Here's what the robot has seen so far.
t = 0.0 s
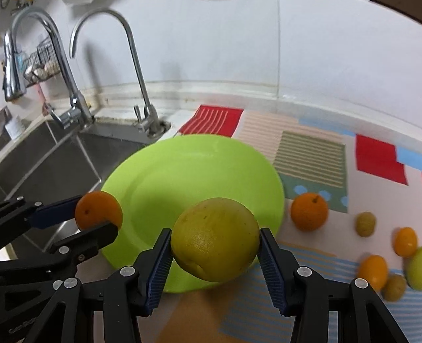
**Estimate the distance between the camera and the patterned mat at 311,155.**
26.9 cm.

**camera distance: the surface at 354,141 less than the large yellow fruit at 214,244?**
No.

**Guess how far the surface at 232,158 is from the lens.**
26.4 cm.

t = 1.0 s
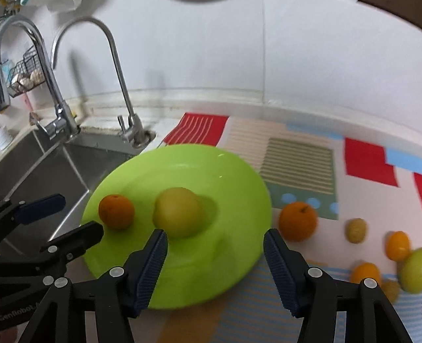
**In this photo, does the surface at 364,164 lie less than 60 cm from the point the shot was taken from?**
Yes.

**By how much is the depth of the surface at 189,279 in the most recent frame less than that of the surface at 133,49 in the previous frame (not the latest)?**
11.7 cm.

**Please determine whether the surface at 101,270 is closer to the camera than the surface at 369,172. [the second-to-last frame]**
Yes.

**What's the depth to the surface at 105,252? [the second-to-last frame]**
17.2 cm.

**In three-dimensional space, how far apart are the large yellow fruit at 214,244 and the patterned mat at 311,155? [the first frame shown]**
23.6 cm.

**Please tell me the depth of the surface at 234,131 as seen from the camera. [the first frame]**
33.2 cm.

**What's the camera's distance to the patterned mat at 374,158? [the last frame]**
25.1 cm.

